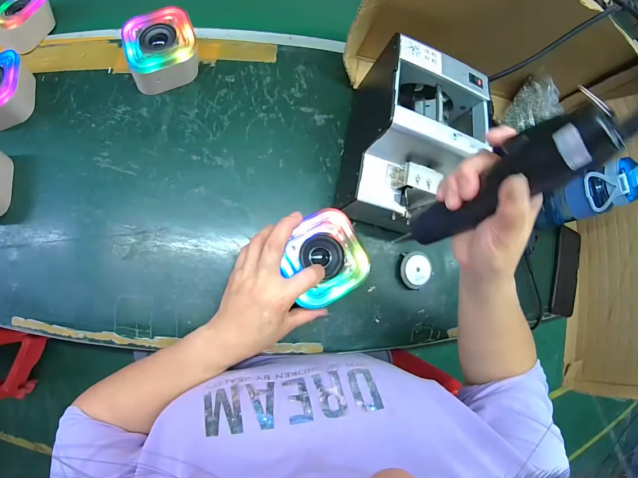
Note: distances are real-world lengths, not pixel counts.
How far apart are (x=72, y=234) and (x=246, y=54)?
33.4 cm

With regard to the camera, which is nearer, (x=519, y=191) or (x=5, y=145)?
(x=519, y=191)

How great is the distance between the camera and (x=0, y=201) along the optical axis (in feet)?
0.999

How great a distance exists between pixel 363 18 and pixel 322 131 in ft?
0.524

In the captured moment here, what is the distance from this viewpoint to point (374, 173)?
0.361 meters

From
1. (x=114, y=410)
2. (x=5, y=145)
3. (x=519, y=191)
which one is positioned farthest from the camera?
(x=5, y=145)

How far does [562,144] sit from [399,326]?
1.057 ft

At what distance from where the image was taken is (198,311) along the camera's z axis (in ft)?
1.223

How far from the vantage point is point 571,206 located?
43.8cm

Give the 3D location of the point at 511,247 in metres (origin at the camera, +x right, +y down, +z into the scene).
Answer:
(0.141, 0.008, 0.224)

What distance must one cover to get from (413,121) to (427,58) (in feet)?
0.283

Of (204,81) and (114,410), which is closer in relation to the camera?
(114,410)

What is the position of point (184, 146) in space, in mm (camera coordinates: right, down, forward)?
(-165, -113, 390)

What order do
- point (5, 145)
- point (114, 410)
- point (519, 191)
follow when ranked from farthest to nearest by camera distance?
1. point (5, 145)
2. point (114, 410)
3. point (519, 191)

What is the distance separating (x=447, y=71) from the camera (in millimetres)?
331

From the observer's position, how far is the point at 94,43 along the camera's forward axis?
36.6 centimetres

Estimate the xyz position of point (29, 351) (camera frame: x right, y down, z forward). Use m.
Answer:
(-0.844, 0.365, 0.719)

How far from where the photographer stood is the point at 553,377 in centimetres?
51.6

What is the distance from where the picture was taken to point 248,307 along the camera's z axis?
12.38 inches

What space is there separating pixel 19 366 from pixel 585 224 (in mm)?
1506

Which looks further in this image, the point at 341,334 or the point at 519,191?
the point at 341,334

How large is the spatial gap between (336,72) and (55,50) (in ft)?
1.432

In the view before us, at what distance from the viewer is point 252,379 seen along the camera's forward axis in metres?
0.306
